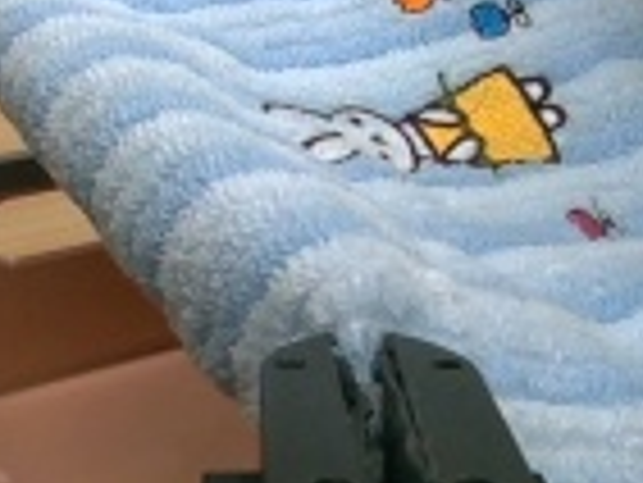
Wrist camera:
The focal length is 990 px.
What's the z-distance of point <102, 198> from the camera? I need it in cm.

15.1

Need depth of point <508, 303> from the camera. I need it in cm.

16.2

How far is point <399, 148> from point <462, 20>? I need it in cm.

3.5

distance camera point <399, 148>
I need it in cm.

18.2

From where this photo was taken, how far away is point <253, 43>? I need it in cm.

19.2

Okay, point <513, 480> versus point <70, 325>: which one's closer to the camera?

point <513, 480>

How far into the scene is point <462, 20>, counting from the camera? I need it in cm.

20.1

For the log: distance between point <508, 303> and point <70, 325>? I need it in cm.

20.9

